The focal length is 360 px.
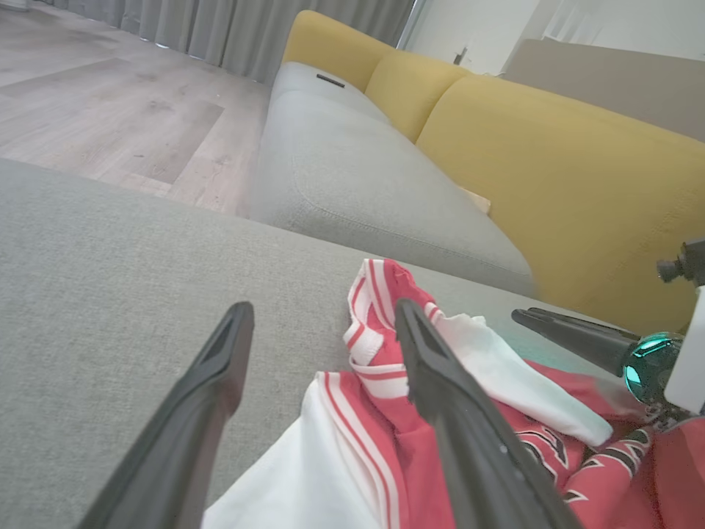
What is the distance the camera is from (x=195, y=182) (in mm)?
1199

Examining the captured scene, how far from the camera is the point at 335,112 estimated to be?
3.859ft

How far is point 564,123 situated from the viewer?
3.012ft

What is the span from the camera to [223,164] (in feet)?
4.624

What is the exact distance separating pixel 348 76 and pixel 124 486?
286.9 centimetres

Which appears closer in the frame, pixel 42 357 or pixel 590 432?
pixel 42 357

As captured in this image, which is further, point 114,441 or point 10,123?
point 10,123

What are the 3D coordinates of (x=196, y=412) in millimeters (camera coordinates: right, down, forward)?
(-30, 29, 66)

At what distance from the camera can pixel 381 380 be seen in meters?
0.201

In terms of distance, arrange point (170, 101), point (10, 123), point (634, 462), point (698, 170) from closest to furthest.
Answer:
point (634, 462) → point (698, 170) → point (10, 123) → point (170, 101)

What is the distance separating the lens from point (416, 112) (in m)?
1.685

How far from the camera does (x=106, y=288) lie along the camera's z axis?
21.4 centimetres

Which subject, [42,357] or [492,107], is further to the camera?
[492,107]

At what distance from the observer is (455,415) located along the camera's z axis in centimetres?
6.9

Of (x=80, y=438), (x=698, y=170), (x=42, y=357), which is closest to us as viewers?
(x=80, y=438)

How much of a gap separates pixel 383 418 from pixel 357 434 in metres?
0.021

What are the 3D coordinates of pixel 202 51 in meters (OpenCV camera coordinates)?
(-1.314, -1.875, 3.081)

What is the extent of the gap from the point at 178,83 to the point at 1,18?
105.1 centimetres

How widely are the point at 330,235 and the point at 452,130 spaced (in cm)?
98.6

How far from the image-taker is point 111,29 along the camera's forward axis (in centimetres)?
277.3

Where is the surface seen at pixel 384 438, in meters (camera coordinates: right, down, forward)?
(0.017, 0.094, 0.191)

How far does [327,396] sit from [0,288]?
0.650 feet

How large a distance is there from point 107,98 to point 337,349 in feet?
5.984
